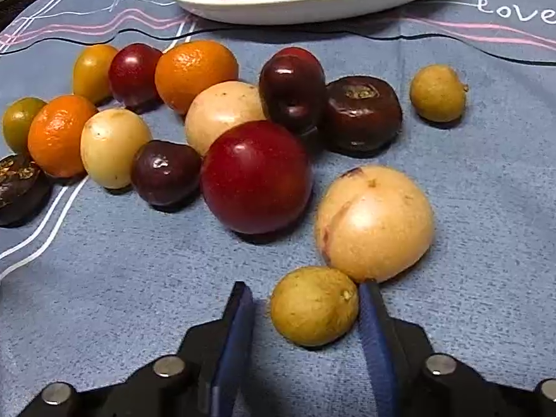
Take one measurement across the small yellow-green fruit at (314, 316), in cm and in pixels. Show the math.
Physical size ~ 2.5 cm
Opposite edges: (314, 266), (314, 348)
Apparent size = 348 - 266 = 82 px
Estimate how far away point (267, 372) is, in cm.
11.4
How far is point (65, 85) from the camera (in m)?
0.258
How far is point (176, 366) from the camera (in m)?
0.073
